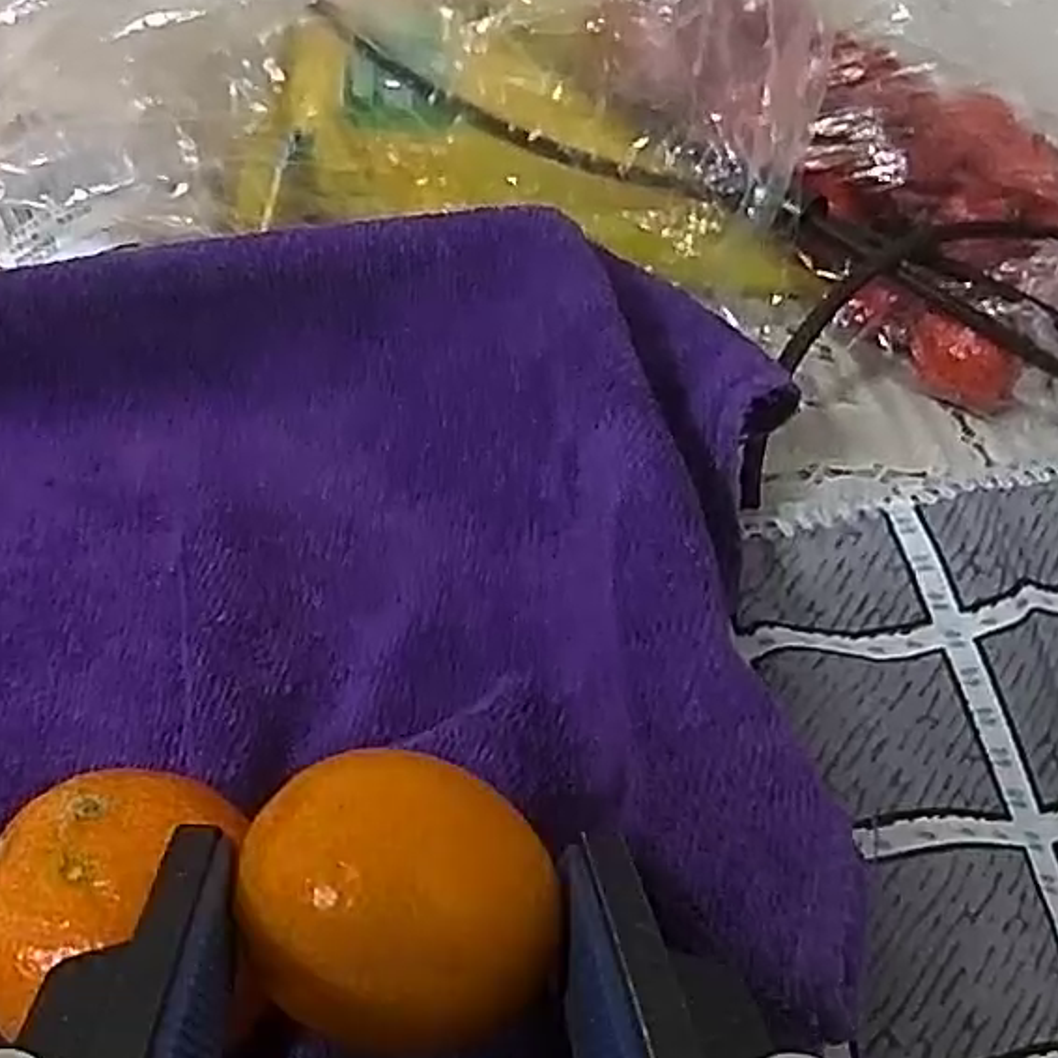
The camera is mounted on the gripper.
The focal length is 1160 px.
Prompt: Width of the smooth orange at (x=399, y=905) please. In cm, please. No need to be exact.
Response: 3 centimetres

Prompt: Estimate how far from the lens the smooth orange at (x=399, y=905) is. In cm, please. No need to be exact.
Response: 10 centimetres

